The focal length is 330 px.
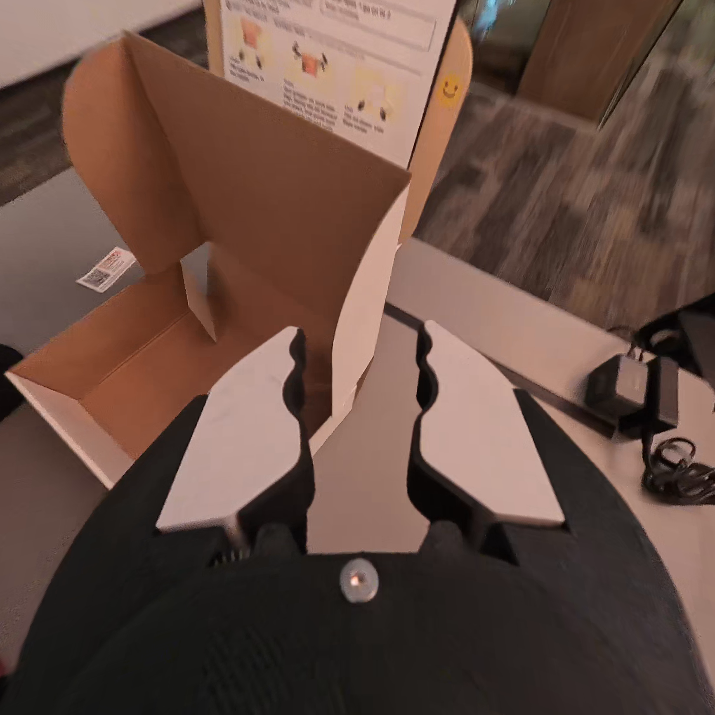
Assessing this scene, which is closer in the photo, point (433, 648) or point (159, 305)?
point (433, 648)

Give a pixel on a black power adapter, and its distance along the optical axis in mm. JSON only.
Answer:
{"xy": [630, 385], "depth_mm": 441}

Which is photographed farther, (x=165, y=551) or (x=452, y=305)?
(x=452, y=305)

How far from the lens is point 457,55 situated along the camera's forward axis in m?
0.301

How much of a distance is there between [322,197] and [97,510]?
25.9cm

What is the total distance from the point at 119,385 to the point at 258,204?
34.0cm

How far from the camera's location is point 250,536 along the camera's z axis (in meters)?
0.067

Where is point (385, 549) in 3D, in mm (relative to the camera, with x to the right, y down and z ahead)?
(33, 227, 401)

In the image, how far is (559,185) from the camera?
1816mm

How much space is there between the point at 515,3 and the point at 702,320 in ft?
10.021

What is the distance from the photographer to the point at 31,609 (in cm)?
36.7

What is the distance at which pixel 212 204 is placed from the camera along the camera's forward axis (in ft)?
1.278

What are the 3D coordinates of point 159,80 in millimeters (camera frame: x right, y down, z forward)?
(-176, -247, 293)

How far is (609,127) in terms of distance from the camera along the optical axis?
6.843 feet

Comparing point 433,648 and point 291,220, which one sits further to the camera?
point 291,220

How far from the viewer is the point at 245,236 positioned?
1.282 ft

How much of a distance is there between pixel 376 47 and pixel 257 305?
0.322m

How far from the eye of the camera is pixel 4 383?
0.456 m
